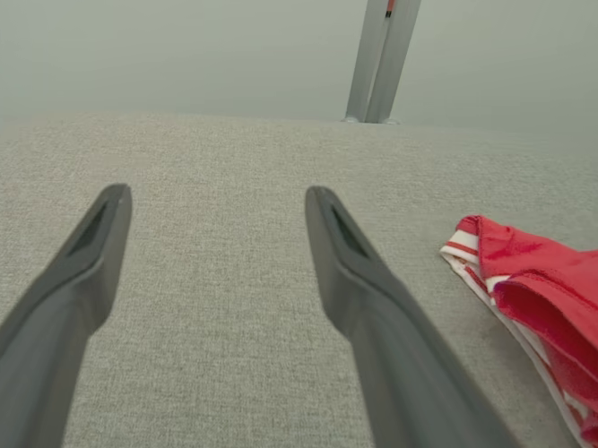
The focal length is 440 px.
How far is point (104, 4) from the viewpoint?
23.94 inches

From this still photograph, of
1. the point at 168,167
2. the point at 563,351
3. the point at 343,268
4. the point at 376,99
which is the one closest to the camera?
the point at 343,268

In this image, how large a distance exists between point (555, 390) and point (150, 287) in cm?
20.4

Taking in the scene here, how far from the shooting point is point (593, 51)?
76.0 centimetres

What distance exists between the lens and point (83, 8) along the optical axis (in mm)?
606

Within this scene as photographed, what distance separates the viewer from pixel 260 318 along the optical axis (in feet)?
0.78

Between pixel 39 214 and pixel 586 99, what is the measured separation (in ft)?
2.85

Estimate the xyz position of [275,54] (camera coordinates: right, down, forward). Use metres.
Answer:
(-0.035, -0.277, 0.696)

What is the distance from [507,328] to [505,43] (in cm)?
62.2

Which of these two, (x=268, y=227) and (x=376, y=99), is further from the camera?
(x=376, y=99)

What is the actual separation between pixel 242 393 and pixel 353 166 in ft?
0.72

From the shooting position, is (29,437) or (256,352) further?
(256,352)

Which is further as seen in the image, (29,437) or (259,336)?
(259,336)

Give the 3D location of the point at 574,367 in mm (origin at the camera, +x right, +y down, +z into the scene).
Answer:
(119, 62, 223)

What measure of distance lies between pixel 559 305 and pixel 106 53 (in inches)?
27.13

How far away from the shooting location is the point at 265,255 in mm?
275

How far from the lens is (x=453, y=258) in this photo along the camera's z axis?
11.64 inches

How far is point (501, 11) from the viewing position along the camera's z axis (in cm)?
70.0

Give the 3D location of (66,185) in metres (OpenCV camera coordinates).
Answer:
(-0.177, -0.028, 0.308)

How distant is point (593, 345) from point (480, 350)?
0.172 ft

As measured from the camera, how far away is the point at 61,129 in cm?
38.5

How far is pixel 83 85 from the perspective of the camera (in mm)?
683

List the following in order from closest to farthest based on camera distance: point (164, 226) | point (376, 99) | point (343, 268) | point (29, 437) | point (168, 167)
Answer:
point (29, 437)
point (343, 268)
point (164, 226)
point (168, 167)
point (376, 99)
